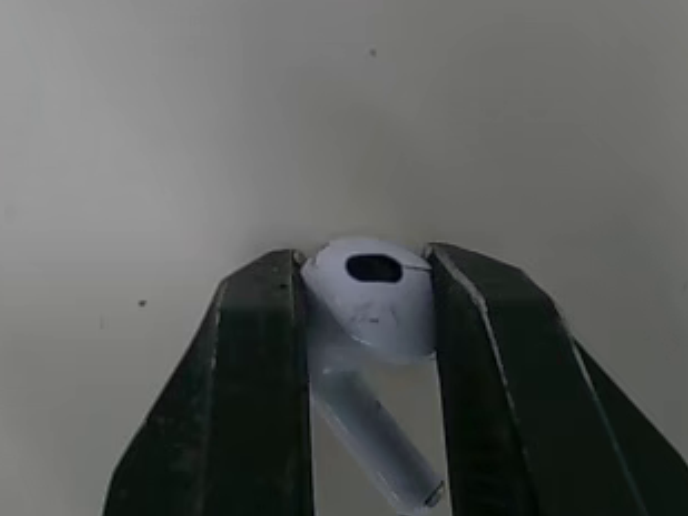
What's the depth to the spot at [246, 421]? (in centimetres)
~6.9 cm
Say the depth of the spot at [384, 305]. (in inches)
~3.7 in
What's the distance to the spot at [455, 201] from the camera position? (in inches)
~4.1 in
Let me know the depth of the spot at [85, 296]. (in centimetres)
~10.7 cm
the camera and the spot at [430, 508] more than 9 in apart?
nope
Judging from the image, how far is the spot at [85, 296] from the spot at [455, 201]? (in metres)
~0.047 m
